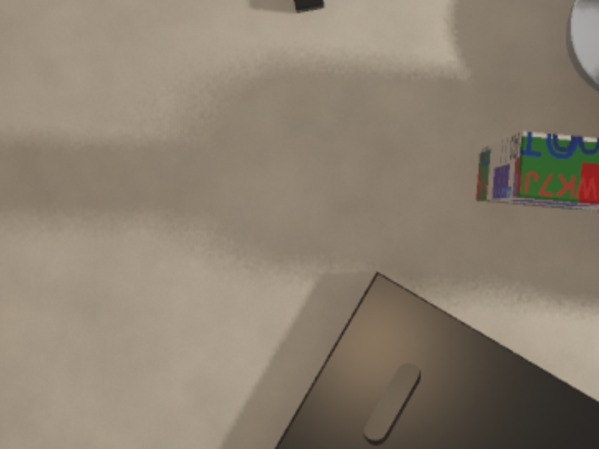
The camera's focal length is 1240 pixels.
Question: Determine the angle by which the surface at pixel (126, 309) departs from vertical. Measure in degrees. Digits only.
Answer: 90

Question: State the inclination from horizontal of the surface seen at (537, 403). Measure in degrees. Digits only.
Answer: 0

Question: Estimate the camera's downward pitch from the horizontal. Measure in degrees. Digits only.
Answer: 88

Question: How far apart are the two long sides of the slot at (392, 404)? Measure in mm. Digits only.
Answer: 12

